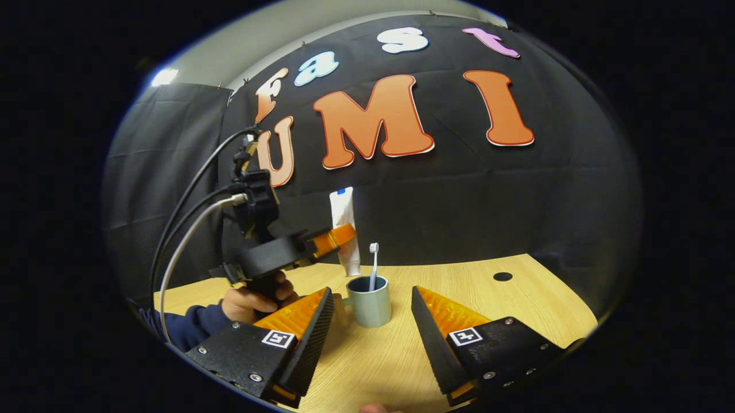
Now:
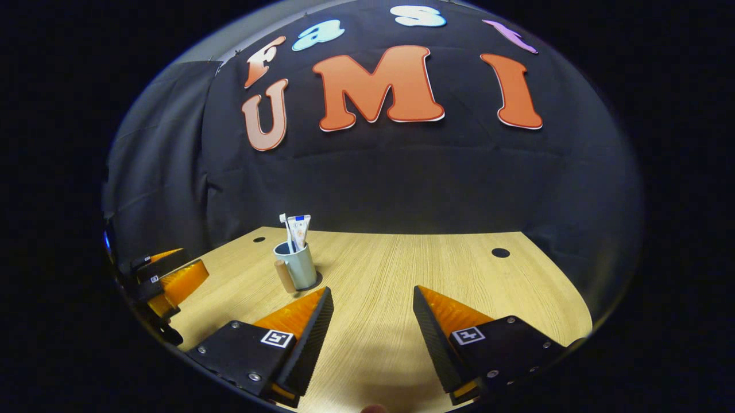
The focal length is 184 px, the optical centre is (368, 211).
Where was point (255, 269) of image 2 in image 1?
hidden
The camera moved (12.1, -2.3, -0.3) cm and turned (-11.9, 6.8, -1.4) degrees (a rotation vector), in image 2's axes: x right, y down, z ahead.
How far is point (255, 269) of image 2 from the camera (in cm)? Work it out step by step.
Match in image 1: hidden, so can't triangulate
Depth ≈ 43.3 cm
